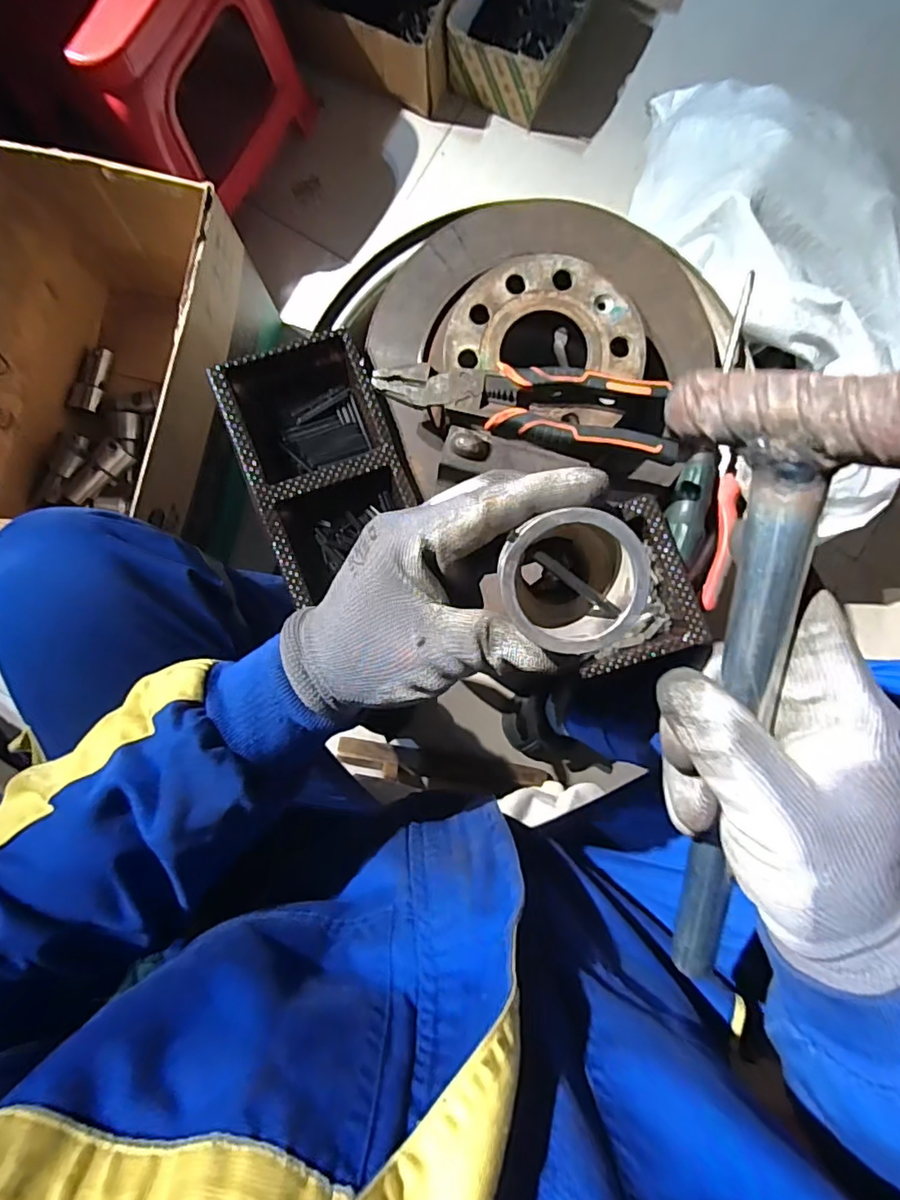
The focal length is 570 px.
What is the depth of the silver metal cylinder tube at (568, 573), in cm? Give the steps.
Edges: (484, 592), (651, 592)
Actual size across the line of sight ≈ 6.0 cm
Size in pixels = 651 - 484 = 167 px
Depth = focal length × actual size / size in pixels = 570 × 6.0 / 167 = 20.5 cm
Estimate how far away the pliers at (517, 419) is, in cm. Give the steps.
Edges: (378, 371), (661, 402)
Actual size across the line of sight ≈ 20.6 cm
Size in pixels = √((661 - 378)² + (402 - 371)²) = 285 px
Depth = focal length × actual size / size in pixels = 570 × 20.6 / 285 = 41.2 cm
